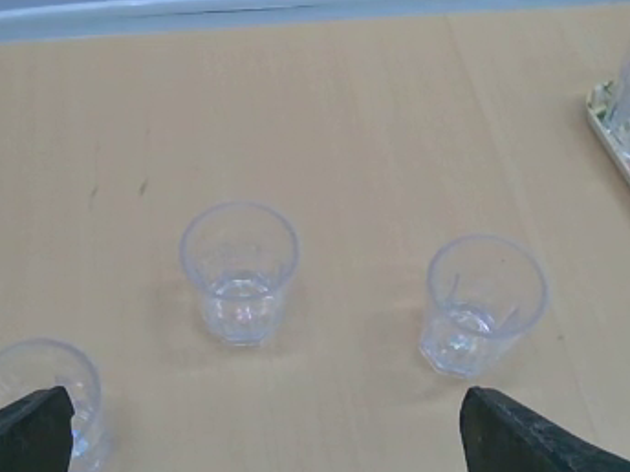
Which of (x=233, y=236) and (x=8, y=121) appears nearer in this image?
(x=233, y=236)

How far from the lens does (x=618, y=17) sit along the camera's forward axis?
62.6 centimetres

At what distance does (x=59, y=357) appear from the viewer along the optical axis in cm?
40.9

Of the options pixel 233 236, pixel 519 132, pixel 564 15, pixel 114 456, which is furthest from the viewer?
pixel 564 15

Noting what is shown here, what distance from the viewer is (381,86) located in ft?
1.849

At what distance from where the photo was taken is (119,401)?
403 millimetres

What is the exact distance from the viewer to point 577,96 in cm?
56.9

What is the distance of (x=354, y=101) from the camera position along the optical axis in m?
0.553

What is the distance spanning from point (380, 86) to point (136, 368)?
0.286m

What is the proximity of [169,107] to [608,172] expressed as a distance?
0.322 metres

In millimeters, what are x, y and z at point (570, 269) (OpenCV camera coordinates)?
(167, 23, 474)

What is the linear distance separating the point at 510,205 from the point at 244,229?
0.189 meters

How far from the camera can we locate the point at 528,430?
0.367 ft

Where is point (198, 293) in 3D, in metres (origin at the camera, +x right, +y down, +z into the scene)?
(-0.067, 0.034, 0.410)

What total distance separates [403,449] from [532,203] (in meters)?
0.204

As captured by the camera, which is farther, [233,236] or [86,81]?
[86,81]

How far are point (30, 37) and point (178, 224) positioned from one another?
23.0cm

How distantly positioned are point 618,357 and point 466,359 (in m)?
0.102

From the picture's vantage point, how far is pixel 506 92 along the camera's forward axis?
1.858ft

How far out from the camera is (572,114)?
55.7 centimetres

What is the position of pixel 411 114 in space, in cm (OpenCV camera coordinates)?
(7.1, -8.9, 54.8)

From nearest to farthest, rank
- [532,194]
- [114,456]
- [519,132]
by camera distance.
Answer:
[114,456] < [532,194] < [519,132]

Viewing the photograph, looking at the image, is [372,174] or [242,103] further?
[242,103]
